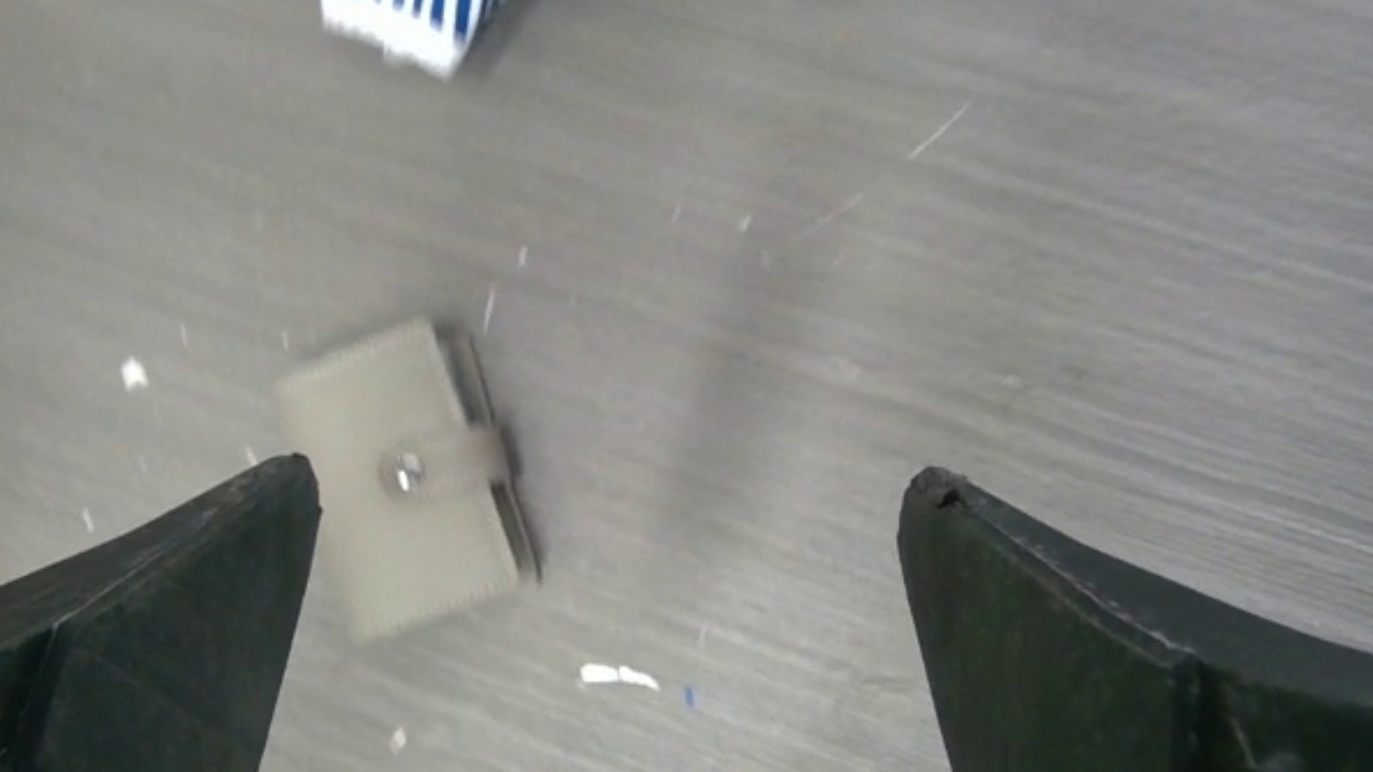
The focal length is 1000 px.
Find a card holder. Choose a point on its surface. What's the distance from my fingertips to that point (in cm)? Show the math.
Where the fingertips would meet: pixel (603, 485), depth ≈ 14.9 cm
Card holder: pixel (387, 407), depth ≈ 37.0 cm
Ahead = object depth - fingertip depth = 37.0 - 14.9 = 22.1 cm
Right of the fingertips ≈ -8.4 cm
Down from the fingertips ≈ -0.2 cm
Straight-line distance = √(ahead² + right² + down²) = √(22.1² + (-8.4)² + (-0.2)²) = 23.6 cm
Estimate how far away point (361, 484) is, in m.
0.369
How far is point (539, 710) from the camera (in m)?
0.381
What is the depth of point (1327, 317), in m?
0.354
